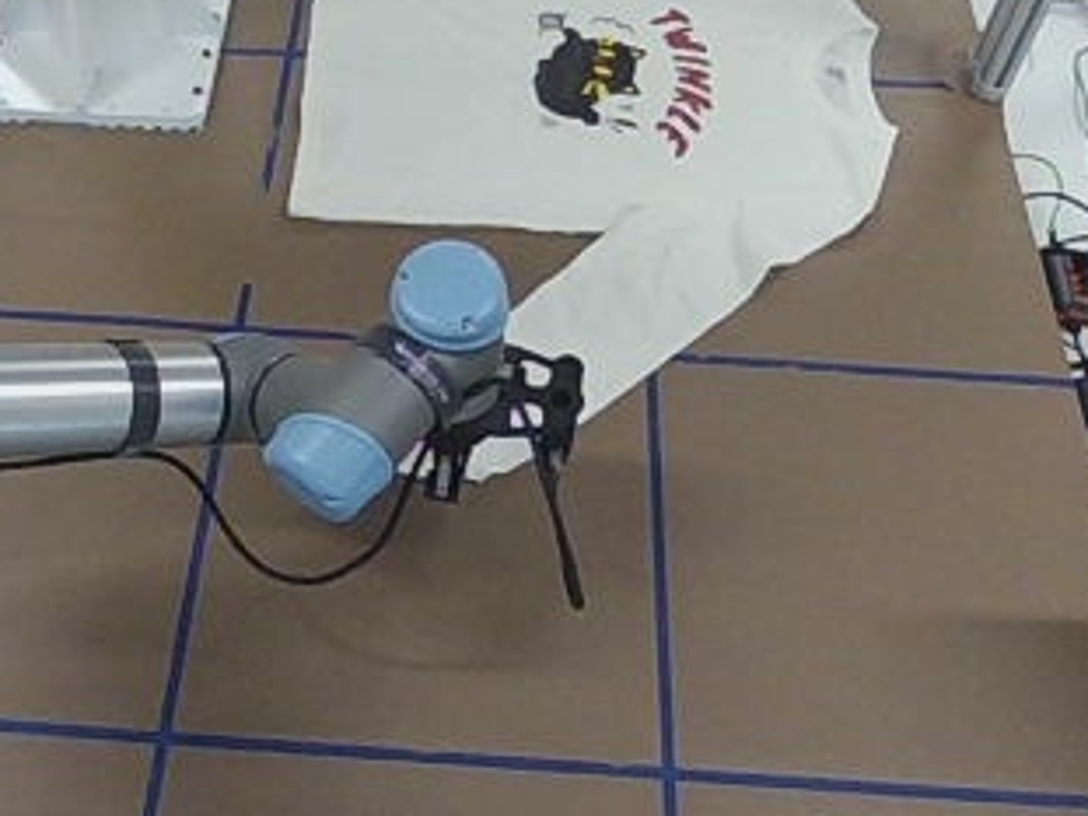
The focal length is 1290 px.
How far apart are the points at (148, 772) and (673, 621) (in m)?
0.444
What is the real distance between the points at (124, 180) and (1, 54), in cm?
24.3
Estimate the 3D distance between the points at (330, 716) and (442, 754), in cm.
9.5
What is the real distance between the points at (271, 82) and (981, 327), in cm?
79.4
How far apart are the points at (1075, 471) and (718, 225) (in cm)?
40.3
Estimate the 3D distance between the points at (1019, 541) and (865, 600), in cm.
15.6
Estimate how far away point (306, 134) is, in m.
1.406
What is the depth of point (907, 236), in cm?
133.6
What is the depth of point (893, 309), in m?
1.275
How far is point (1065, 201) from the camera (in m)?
1.500
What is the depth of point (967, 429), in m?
1.198
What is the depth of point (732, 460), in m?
1.179
